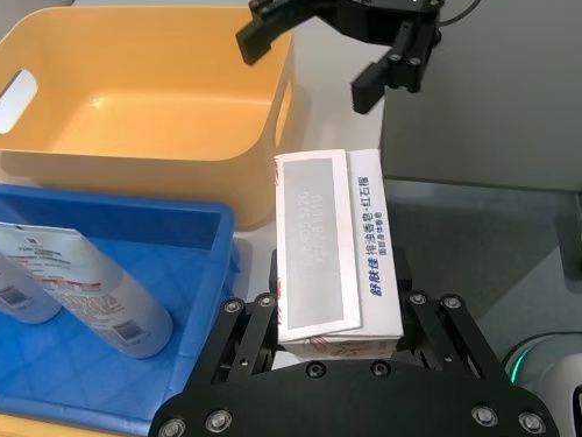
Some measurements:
Looking at this photo, what's the depth of pixel (417, 14) in millimetres? No need to be exact.
Its depth is about 225 mm.

Give me the range from the camera to pixel (343, 228). Answer in millimetres. No need to be exact.
Depth: 149 mm.

Do you think pixel (116, 60) or pixel (352, 226) is closer to the camera?
The closer one is pixel (352, 226).

Distance of pixel (264, 270) from the lens in millimetres? No need to be exact.
Looks like 439 mm.

Let me know the depth of pixel (307, 294). Answer in millimetres. No need to be exact.
That's 145 mm.

Tell me the distance from the camera to pixel (459, 169). Answer in millimetres. No need to be exact.
Roughly 1240 mm.

How far off is pixel (264, 270) from pixel (307, 294) in millimetres? No need to be exact.
About 297 mm, straight-line.

